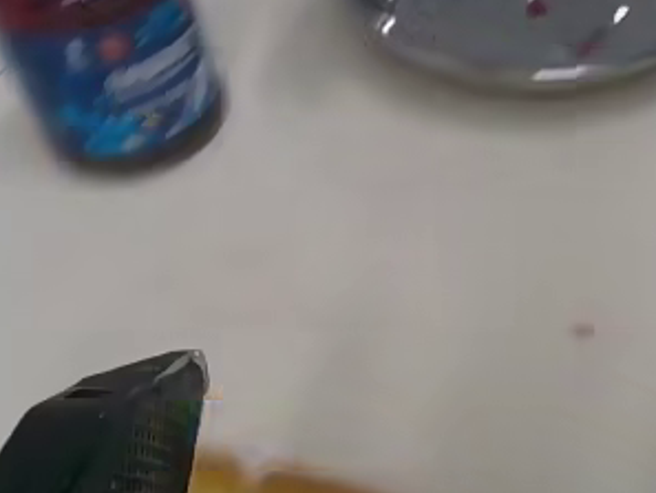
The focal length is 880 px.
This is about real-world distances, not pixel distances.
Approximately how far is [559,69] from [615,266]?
0.223ft

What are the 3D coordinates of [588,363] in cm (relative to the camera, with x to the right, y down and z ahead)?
(6.2, 2.8, 20.2)

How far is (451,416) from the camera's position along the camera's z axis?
19.9cm

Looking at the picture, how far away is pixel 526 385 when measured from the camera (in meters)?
0.201

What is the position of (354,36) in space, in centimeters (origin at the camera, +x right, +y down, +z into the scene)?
(1.0, -7.4, 31.5)

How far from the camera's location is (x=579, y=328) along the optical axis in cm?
20.9

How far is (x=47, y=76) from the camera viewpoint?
253mm

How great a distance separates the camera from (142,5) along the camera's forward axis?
0.245 metres

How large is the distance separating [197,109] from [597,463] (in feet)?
0.530

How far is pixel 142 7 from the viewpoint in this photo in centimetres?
24.6

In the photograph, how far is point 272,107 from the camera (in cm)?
29.4

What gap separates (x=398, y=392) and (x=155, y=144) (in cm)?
11.5

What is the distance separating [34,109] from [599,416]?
184 mm

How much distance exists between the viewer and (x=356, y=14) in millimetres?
286

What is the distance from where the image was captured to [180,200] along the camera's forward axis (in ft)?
0.886

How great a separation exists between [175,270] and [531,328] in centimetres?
10.0

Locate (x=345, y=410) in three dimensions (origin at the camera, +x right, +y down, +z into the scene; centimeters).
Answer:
(0.5, 3.9, 20.6)

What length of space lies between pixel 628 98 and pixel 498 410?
4.82 inches
